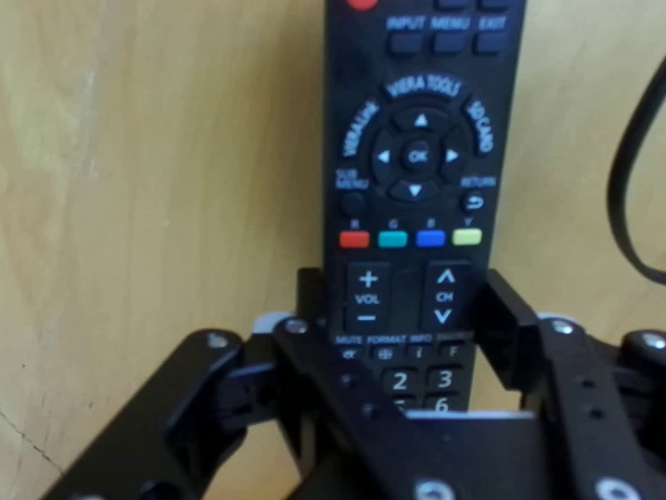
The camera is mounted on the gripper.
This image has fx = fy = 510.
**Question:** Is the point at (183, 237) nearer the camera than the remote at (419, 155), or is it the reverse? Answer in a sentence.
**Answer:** Looking at the point at (183, 237) and the remote at (419, 155), what sits nearer the lens is the remote at (419, 155).

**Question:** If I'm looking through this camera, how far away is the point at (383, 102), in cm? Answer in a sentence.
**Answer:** The point at (383, 102) has a depth from the camera of 12.9 cm.

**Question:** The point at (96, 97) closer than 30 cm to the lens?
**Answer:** Yes.

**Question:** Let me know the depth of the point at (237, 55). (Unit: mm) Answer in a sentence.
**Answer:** The camera sees the point at (237, 55) at a depth of 156 mm.

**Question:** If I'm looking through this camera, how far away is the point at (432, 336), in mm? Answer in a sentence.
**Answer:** Looking through the camera, the point at (432, 336) is about 155 mm away.

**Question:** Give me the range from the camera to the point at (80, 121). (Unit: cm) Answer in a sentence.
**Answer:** The point at (80, 121) appears at a camera distance of 16.3 cm.

